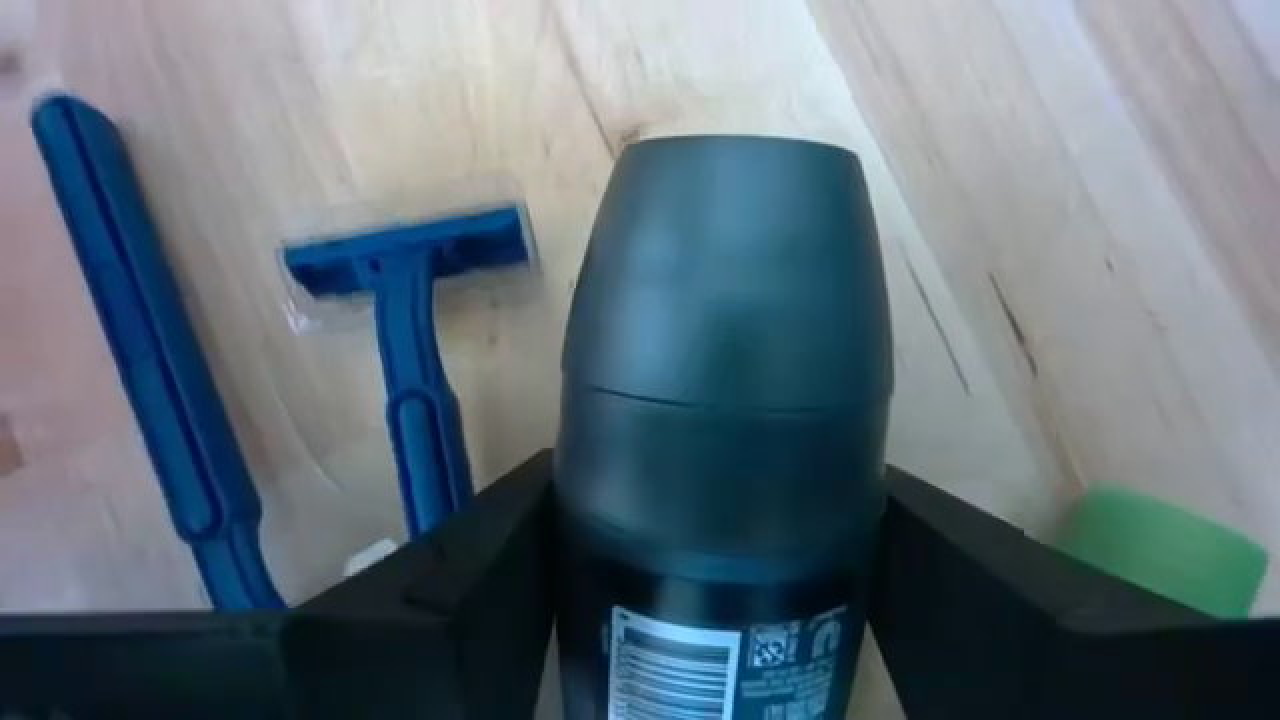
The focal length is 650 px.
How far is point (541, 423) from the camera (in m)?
0.119
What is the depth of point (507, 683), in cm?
7.4
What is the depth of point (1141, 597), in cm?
6.1
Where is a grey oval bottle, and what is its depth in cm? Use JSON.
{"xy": [723, 401], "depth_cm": 7.3}
